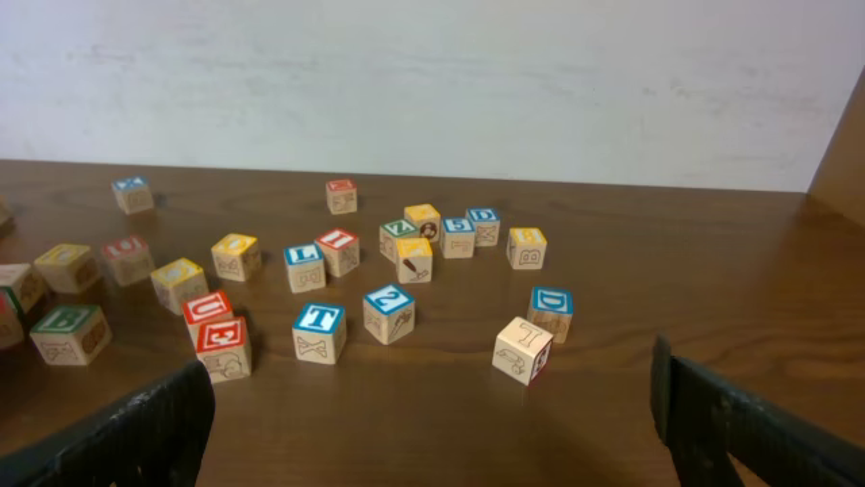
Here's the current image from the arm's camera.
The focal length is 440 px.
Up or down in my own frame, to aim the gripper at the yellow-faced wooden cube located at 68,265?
Down
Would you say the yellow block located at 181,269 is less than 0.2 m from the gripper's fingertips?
No
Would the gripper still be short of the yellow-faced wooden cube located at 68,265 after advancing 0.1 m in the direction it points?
Yes
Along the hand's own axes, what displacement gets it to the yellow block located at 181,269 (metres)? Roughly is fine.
0.20 m left, 0.10 m down, 0.24 m forward
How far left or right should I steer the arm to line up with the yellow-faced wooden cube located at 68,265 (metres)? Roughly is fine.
0.30 m left
